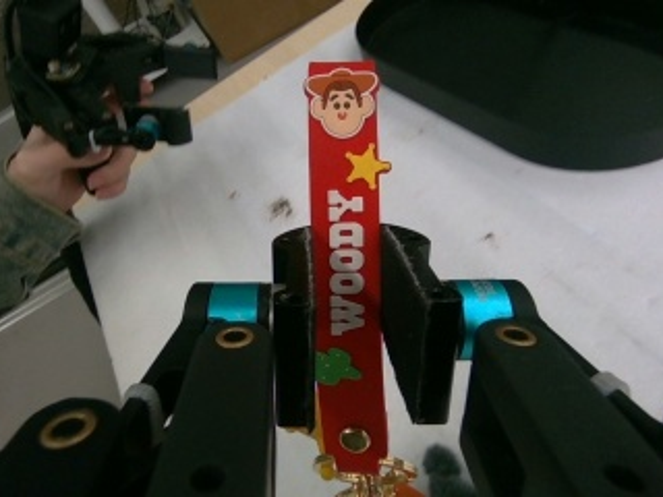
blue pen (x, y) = not visible
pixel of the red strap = (340, 222)
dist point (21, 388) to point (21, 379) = 2.5 cm
